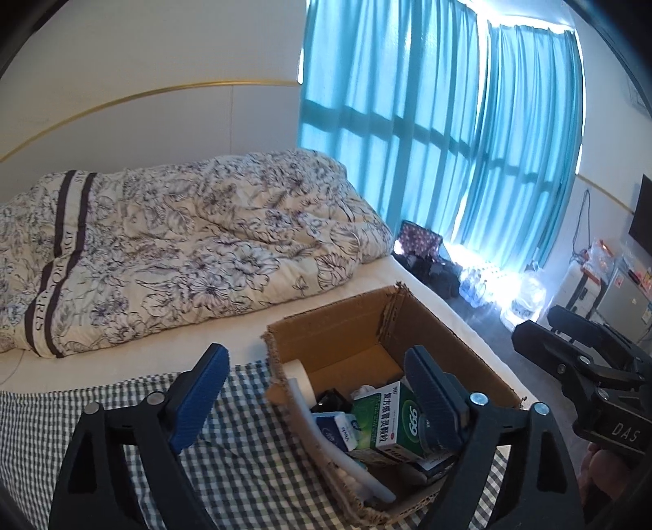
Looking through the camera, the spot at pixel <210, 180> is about 0.65 metres away.
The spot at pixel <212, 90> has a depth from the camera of 0.78 metres.
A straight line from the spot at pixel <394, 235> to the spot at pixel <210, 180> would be 1.47 metres long.
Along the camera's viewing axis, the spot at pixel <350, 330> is 0.38 metres out.
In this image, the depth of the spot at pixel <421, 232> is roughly 1.81 metres.
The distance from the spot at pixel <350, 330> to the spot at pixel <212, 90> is 1.10 metres.
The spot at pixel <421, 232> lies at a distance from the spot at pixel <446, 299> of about 0.57 metres.
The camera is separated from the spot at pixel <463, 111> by 1.33 metres.
